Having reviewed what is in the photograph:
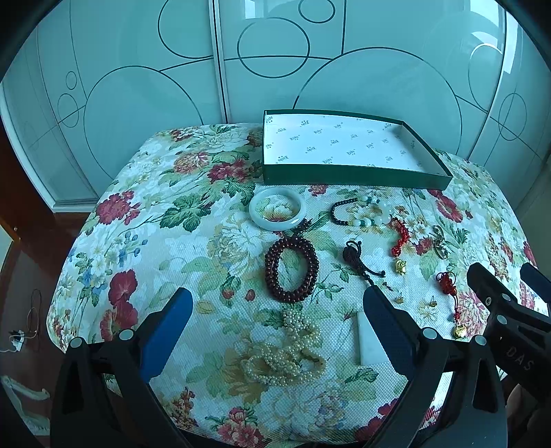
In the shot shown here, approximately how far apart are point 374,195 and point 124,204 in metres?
0.388

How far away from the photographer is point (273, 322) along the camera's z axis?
0.181 m

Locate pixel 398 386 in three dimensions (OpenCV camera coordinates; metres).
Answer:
(0.113, 0.146, 0.132)

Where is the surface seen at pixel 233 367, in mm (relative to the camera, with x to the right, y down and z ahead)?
(-39, 120, 154)

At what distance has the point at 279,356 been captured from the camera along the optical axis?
15.5 centimetres

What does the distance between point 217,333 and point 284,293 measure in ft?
0.242

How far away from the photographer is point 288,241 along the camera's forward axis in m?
0.224

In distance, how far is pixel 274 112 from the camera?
39.2 centimetres

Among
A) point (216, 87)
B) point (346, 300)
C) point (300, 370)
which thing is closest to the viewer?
point (300, 370)

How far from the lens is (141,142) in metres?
0.503

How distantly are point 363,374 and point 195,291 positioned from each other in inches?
7.19

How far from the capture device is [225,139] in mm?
383

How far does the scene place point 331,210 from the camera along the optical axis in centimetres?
26.3

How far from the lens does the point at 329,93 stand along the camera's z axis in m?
0.389

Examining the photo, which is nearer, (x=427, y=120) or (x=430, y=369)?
(x=430, y=369)

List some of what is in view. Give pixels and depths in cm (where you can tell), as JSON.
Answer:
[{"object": "empty green box", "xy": [355, 179], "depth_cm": 28.3}, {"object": "dark knotted cord", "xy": [358, 258]}, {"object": "white flat block", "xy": [368, 341], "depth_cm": 16.2}, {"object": "pale jade bangle", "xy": [277, 209]}, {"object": "dark red bead bracelet", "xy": [292, 273]}, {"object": "dark floor", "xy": [20, 275]}]

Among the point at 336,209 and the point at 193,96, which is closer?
the point at 336,209

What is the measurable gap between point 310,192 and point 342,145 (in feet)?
0.499
